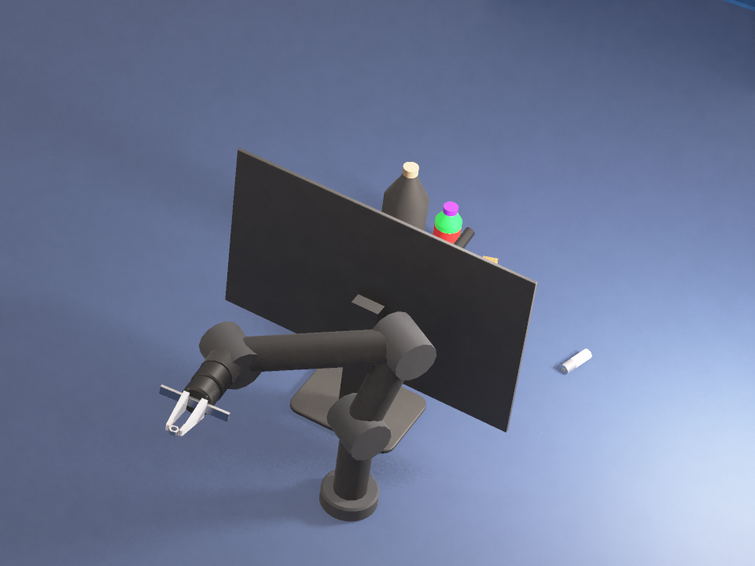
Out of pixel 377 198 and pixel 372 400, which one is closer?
pixel 372 400

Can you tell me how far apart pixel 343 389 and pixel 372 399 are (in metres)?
0.324

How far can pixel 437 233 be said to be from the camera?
494.4 cm

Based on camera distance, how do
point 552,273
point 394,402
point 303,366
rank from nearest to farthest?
point 303,366
point 394,402
point 552,273

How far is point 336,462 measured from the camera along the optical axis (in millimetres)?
4410

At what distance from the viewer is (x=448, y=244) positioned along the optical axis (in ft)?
14.075

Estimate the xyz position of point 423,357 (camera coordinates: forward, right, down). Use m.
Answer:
(4.237, 0.079, 0.127)

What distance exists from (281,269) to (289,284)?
1.37 inches

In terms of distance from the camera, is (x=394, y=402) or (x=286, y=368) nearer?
(x=286, y=368)

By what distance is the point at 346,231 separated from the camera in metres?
4.397

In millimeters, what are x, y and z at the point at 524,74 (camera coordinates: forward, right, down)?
(5449, 324, -459)

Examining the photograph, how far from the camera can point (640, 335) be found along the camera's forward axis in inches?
192.06

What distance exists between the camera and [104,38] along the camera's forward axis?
5.389 meters

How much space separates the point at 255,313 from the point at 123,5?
3.675 feet

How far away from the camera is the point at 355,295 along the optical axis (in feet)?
14.697

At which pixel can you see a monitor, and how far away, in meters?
[367, 277], 4.438 meters

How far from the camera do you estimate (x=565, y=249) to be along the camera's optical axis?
5040 mm

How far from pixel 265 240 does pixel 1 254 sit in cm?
63.5
